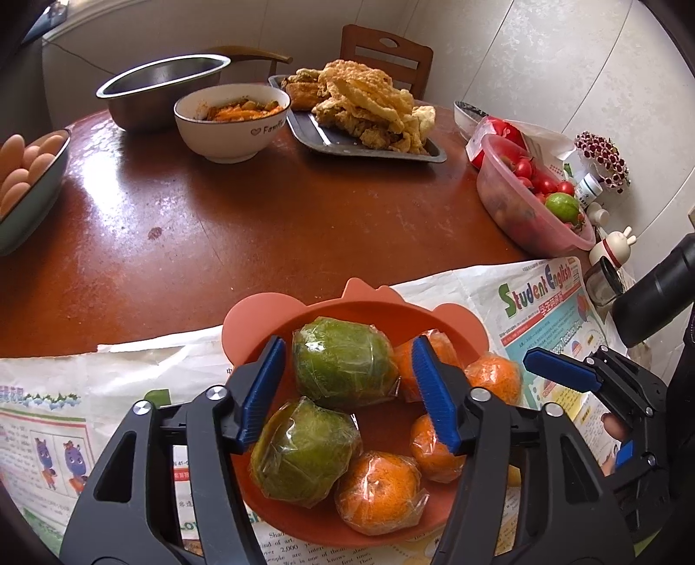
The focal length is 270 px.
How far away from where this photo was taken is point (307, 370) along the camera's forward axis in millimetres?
109

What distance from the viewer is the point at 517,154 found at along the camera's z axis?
1.070ft

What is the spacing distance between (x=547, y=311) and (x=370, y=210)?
221mm

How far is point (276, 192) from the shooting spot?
220mm

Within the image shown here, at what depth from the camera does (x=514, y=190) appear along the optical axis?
9.30 inches

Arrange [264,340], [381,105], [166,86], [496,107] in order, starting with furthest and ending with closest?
1. [496,107]
2. [381,105]
3. [166,86]
4. [264,340]

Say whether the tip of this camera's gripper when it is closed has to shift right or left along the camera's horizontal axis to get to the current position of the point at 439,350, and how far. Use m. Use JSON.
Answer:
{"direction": "right", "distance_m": 0.047}

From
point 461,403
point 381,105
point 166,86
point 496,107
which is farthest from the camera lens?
point 496,107

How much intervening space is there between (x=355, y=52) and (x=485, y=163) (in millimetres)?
861

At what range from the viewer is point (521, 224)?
0.839 ft

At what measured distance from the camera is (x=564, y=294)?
25.9 centimetres

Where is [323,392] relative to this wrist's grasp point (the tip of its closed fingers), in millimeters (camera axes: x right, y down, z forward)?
(-10, 14, -23)

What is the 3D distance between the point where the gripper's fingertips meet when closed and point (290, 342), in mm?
28

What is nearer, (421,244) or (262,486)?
(262,486)

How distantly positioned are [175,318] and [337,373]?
4.18 inches

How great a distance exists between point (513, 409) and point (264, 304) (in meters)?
0.121

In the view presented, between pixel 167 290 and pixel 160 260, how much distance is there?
26mm

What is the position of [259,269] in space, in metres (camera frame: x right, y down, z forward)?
(-0.059, -0.006, 0.174)

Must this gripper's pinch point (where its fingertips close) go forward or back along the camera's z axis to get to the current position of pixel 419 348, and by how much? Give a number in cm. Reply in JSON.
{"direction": "back", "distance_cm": 2.3}

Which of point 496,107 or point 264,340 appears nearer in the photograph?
point 264,340

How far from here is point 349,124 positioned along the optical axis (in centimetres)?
29.1

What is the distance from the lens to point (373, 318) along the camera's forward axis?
0.152 m

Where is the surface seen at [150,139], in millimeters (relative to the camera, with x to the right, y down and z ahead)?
(-236, -166, 223)

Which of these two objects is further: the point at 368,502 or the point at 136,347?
the point at 136,347

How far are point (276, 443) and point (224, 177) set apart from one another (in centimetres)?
21.8

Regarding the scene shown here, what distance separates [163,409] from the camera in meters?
0.068

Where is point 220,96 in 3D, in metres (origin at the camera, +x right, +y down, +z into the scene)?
(-0.140, -0.200, 0.220)
